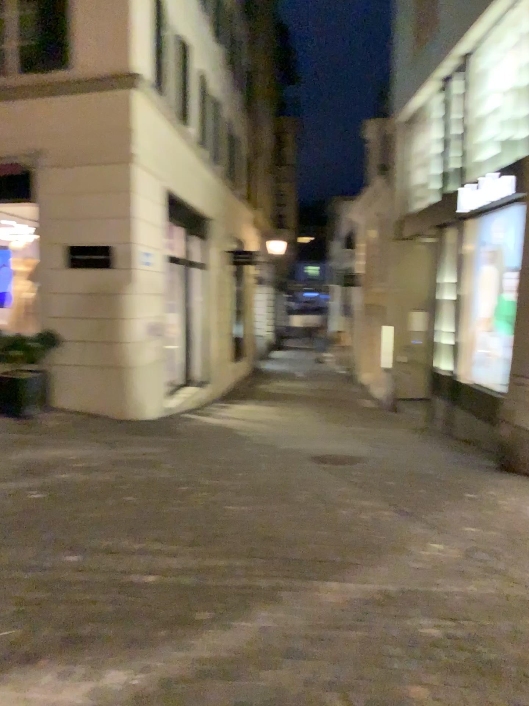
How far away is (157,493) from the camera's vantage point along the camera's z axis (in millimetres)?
4953

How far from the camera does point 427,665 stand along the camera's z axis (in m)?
2.43

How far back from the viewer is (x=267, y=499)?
4.96m

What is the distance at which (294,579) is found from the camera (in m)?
3.26

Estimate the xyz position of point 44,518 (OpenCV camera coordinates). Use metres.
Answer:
(-1.57, 1.24, 4.20)

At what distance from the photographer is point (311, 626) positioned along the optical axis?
271 centimetres

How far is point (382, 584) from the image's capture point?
10.6ft

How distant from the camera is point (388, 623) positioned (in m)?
2.77

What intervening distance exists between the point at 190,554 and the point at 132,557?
0.35 meters

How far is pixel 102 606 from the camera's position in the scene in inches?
112

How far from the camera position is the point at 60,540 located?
12.3 ft

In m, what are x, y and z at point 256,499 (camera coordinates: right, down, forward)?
(-0.06, 1.30, 4.95)

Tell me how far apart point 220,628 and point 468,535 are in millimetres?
2251

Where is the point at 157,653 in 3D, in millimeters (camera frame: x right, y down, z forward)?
(-440, 1274, 2428)
